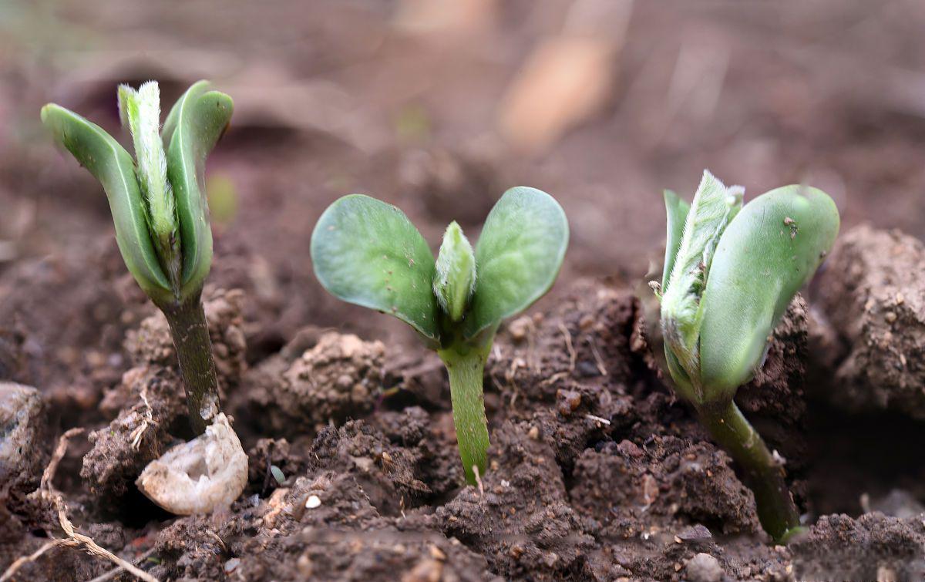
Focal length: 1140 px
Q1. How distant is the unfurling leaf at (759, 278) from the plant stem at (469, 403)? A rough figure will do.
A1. approximately 29 millimeters

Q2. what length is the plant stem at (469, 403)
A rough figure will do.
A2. approximately 13 millimeters

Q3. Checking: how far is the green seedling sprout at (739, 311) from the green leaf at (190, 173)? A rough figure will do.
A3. approximately 51 millimeters

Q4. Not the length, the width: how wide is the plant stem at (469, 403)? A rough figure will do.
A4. approximately 3 millimeters

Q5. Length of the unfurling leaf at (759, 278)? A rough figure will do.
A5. approximately 20 millimeters

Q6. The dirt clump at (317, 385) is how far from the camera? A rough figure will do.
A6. approximately 123 millimeters

